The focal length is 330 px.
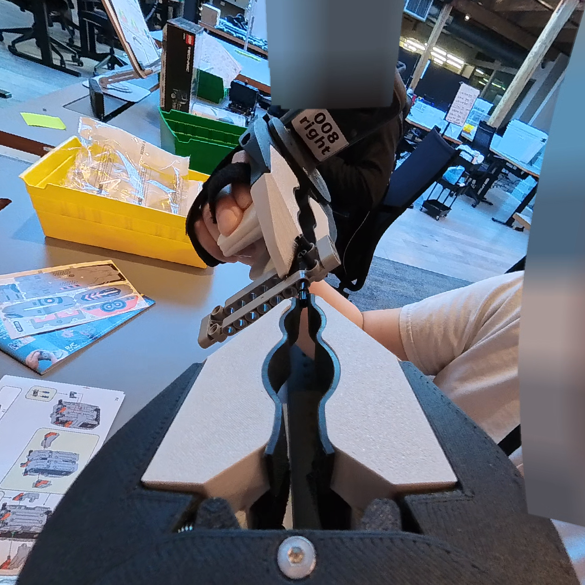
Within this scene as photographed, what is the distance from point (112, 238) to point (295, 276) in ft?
1.77

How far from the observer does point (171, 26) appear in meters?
0.98

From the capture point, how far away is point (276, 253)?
6.61 inches

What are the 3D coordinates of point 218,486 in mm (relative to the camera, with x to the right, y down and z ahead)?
(-15, 38, 61)

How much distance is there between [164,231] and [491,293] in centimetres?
51.0

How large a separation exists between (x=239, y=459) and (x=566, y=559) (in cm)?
5.9

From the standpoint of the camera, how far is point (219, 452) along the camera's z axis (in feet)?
0.22

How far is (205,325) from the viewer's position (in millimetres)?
187

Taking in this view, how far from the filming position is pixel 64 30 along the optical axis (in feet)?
15.46

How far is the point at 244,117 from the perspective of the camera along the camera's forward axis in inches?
52.19

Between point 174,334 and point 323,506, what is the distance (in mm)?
319

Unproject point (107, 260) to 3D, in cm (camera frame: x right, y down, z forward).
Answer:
(-31.5, -5.1, 58.6)

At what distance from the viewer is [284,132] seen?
251mm

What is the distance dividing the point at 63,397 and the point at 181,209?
40.7cm

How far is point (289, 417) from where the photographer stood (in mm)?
425

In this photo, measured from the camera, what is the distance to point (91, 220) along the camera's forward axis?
0.57 m

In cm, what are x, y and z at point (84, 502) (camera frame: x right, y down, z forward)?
(-3.9, 4.0, 5.9)

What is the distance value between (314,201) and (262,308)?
105 mm
